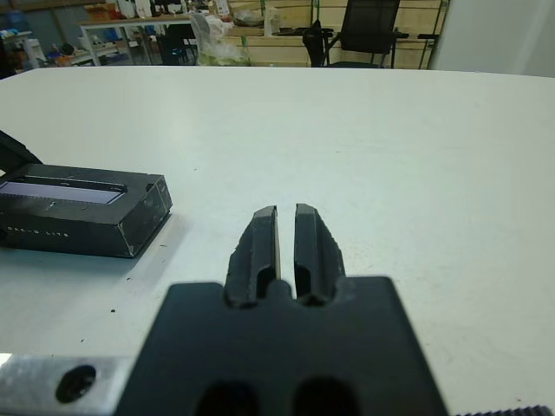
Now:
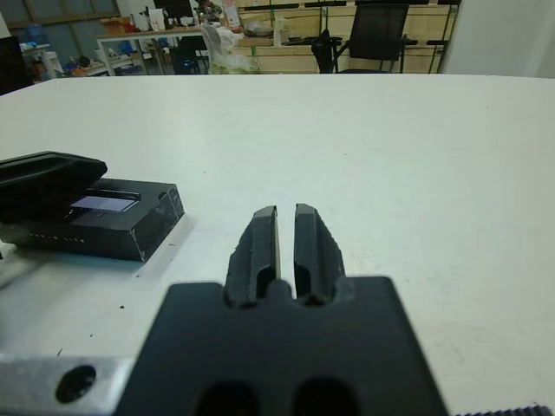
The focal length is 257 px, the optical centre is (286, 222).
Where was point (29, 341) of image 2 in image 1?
[17, 346]
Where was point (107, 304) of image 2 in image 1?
[96, 307]
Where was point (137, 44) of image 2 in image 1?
[123, 32]
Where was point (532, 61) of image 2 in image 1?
[521, 57]
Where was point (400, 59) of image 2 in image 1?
[391, 52]
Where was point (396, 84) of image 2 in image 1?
[390, 79]
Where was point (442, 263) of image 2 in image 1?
[433, 262]
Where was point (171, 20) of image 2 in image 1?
[158, 7]
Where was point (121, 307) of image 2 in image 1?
[112, 310]
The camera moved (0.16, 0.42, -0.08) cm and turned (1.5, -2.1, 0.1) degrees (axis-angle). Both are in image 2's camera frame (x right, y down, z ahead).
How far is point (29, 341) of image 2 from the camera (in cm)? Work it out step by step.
In image 1: (17, 346)
Lens distortion: too large to triangulate
Depth ≈ 12.2 cm
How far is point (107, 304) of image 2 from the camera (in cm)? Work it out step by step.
In image 1: (96, 307)
Lens distortion: small
Corrected for the turn = (96, 307) rotated by (-1.5, 2.1, -0.1) degrees = (109, 313)
Parallax in y = 313 - 304 = 9 px, too small to triangulate
Depth ≈ 13.9 cm
